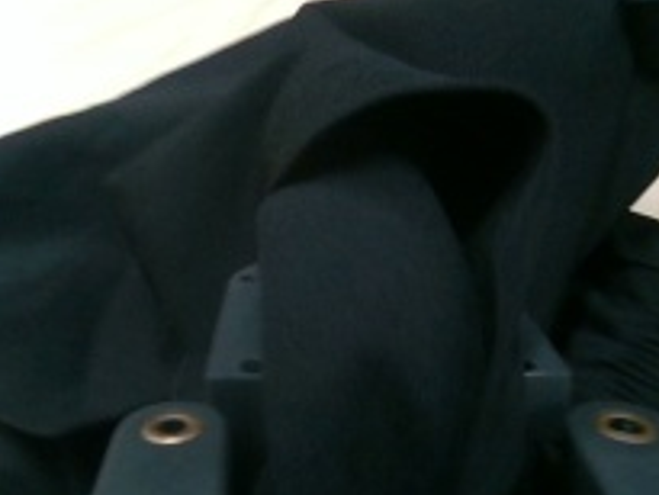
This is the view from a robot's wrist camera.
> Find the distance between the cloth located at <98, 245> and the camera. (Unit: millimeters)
I'd estimate 215 mm.
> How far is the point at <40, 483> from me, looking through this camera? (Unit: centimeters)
Roughly 17.0 cm from the viewpoint.
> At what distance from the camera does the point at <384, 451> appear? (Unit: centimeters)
7.0 cm from the camera.
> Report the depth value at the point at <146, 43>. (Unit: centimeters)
Roughly 36.1 cm.
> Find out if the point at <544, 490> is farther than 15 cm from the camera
nope
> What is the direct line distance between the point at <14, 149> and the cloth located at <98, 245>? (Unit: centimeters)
Around 4.2 cm, point to point.
